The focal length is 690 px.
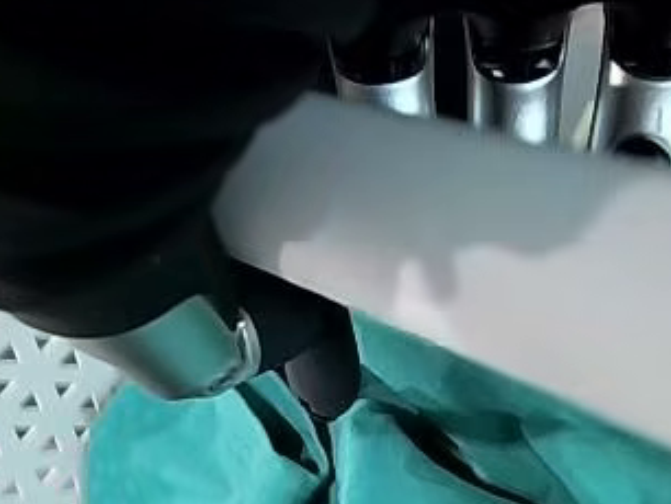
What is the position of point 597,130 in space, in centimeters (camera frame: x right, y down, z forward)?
(4.2, -2.0, 11.2)

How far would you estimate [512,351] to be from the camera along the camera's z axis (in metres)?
0.08

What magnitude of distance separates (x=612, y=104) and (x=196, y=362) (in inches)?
2.89

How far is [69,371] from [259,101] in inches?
7.46

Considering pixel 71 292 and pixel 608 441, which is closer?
pixel 71 292

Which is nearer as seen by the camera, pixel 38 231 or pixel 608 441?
pixel 38 231

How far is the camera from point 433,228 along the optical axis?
0.08 metres

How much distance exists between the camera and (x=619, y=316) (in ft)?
0.23

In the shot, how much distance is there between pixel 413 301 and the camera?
0.09 m

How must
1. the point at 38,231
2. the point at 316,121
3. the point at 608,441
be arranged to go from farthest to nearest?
1. the point at 608,441
2. the point at 316,121
3. the point at 38,231

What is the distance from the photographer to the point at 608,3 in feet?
0.29

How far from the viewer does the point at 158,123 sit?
0.218ft

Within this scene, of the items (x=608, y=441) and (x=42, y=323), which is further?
(x=608, y=441)

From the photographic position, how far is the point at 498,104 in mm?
109

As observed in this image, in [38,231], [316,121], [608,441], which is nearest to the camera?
[38,231]

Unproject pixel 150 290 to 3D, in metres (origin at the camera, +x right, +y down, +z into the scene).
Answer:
(-0.021, 0.005, 0.086)

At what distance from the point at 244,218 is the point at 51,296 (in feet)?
0.09

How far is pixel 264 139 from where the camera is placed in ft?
0.33

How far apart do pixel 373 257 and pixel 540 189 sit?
2.2 centimetres

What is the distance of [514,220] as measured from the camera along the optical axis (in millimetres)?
79

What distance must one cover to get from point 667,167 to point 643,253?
0.041 feet

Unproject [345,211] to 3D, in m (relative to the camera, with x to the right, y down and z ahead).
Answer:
(0.001, -0.005, 0.091)
